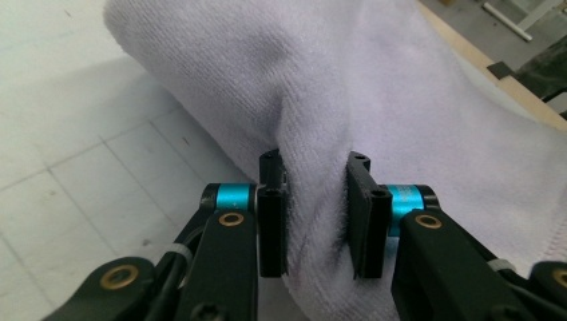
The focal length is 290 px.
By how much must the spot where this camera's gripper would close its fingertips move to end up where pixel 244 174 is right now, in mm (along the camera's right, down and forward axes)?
(-25, -2, 1)

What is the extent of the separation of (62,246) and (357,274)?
0.300 ft

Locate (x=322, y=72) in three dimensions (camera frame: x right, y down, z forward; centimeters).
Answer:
(1.2, -2.7, 9.1)

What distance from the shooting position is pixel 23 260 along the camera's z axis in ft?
0.284

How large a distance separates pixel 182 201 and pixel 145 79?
0.064 metres

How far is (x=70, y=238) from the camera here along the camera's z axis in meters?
0.093

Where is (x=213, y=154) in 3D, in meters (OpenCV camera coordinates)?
(-0.031, -0.003, 0.127)

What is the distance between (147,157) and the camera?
0.381 ft

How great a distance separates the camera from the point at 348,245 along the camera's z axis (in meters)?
0.084

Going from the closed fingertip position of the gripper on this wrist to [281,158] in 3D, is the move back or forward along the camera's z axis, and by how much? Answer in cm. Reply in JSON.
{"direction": "back", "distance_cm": 2.7}

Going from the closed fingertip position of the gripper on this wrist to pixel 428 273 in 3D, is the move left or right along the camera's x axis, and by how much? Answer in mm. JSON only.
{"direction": "right", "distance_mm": 19}

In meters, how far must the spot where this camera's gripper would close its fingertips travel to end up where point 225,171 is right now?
0.035

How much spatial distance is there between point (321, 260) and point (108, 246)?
70 millimetres

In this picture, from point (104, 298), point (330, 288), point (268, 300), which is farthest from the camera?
point (268, 300)

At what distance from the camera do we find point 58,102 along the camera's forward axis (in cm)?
11.5

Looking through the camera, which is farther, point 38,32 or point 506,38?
point 506,38

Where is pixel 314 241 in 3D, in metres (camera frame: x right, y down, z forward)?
(0.009, 0.022, 0.080)

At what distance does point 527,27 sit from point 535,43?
0.353m

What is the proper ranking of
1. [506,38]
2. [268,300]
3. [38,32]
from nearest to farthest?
1. [268,300]
2. [38,32]
3. [506,38]

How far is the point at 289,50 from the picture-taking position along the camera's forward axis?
0.087 m

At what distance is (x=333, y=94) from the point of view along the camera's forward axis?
0.092 metres

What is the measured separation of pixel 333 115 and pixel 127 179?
79mm

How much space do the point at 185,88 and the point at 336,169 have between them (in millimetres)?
54

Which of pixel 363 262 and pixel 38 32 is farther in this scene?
pixel 38 32

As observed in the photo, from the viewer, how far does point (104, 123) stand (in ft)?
0.385

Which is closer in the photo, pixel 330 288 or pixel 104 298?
pixel 104 298

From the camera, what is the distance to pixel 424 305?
0.220ft
